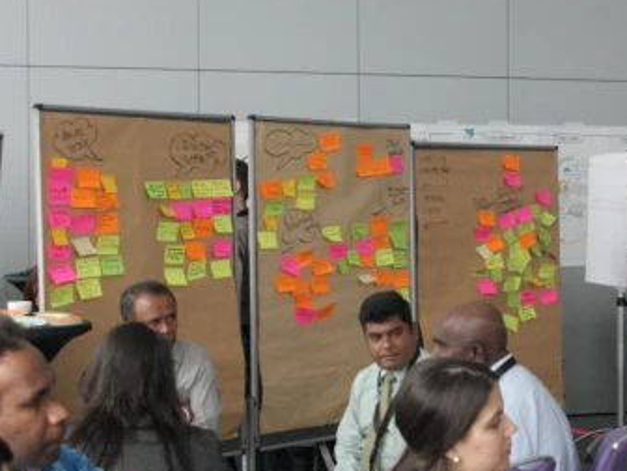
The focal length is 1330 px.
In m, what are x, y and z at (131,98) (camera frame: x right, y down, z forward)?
(-1.17, -0.89, 8.80)

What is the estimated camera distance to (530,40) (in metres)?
9.58

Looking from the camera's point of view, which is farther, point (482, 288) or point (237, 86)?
point (237, 86)

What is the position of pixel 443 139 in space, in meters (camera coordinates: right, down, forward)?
(0.92, -0.68, 9.40)

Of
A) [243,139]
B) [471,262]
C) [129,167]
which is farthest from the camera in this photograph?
[243,139]

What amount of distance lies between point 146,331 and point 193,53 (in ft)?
18.3

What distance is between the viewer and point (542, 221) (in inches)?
295

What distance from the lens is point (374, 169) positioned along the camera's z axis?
21.5 feet

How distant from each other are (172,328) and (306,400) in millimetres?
1383

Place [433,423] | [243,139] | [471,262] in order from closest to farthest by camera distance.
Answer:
[433,423] → [471,262] → [243,139]

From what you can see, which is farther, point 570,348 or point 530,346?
point 570,348

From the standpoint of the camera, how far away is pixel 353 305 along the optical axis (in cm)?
645

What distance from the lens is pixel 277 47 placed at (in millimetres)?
9075

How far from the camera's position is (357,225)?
6474mm

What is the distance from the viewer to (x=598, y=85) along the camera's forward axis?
9.71m

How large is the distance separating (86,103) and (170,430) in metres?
5.63

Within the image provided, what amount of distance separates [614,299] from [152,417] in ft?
22.5

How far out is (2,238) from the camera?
8476 mm

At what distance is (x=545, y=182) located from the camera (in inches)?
296

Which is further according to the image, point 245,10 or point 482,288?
point 245,10

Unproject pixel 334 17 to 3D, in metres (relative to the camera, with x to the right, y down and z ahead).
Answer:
(0.15, -1.49, 9.20)

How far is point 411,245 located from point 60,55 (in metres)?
3.11

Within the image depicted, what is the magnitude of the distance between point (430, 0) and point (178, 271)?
411 cm
